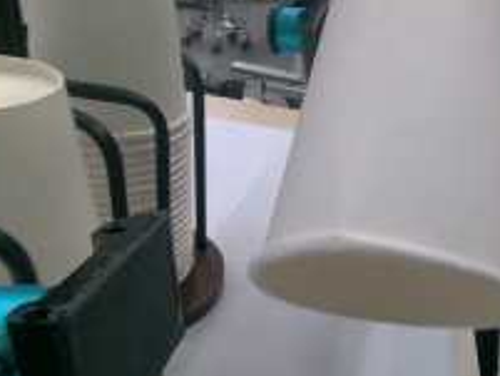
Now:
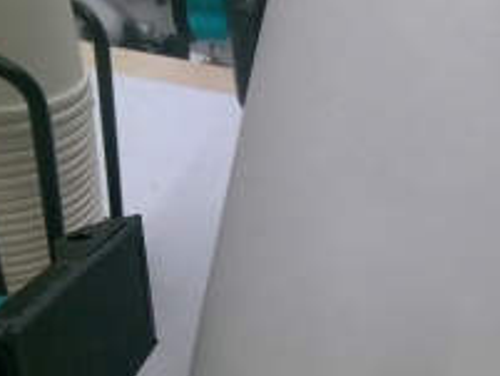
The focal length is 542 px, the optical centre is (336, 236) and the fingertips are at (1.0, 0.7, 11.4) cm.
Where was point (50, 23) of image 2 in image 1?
[166, 64]
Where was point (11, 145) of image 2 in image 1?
[141, 160]
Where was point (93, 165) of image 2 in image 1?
[188, 182]
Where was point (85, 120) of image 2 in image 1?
[186, 144]
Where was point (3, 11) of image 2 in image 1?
[141, 60]
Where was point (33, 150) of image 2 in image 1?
[155, 165]
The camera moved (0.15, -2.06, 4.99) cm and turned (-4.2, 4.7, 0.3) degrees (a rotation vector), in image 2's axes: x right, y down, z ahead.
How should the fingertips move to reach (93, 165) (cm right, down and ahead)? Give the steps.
In image 1: (188, 182)
Lens distortion: small
With the camera's turn undone = (188, 182) rotated by (4.2, -4.7, -0.3) degrees = (137, 140)
Shift in x = 137 - 93 = 44 px
Pixels from centre = 137 - 336 = -199 px
Depth = (focal length × move right - pixels from centre × move ahead) / shift = (542 × 0.15 - (-199) × 4.99) / 44 = (81.3 - (-993.01)) / 44 = 1074.31 / 44 = 24.4 cm
Right of the camera = (x - centre x) × depth / focal length = (93 - 336) × 24.4 / 542 = -10.9 cm
Down from the camera = (y - centre y) × depth / focal length = (165 - 236) × 24.4 / 542 = -3.2 cm
Offset = (right, down, depth) - fingertips = (-10.9, -3.2, 24.4) - (1.0, 0.7, 11.4) = (-11.9, -3.9, 13.0) cm
Is that point where the fingertips would close? no
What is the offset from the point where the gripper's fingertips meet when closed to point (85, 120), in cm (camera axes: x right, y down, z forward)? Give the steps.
In image 1: (186, 144)
Lens distortion: small
With the camera's turn undone = (186, 144) rotated by (4.2, -4.7, -0.3) degrees = (134, 100)
Shift in x = 134 - 85 = 49 px
Pixels from centre = 134 - 336 = -202 px
Depth = (focal length × move right - pixels from centre × move ahead) / shift = (542 × 0.15 - (-202) × 4.99) / 49 = (81.3 - (-1007.98)) / 49 = 1089.28 / 49 = 22.2 cm
Right of the camera = (x - centre x) × depth / focal length = (85 - 336) × 22.2 / 542 = -10.3 cm
Down from the camera = (y - centre y) × depth / focal length = (120 - 236) × 22.2 / 542 = -4.8 cm
Offset = (right, down, depth) - fingertips = (-10.3, -4.8, 22.2) - (1.0, 0.7, 11.4) = (-11.3, -5.5, 10.8) cm
Is that point where the fingertips would close? no
